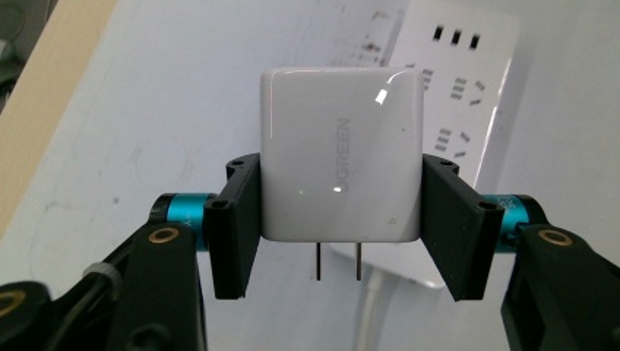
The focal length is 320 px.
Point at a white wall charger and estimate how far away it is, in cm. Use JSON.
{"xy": [341, 133], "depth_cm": 9.7}
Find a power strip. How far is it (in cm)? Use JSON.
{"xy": [456, 40], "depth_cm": 24.9}
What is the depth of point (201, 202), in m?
0.086
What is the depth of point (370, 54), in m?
0.287
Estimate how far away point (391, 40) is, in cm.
28.8
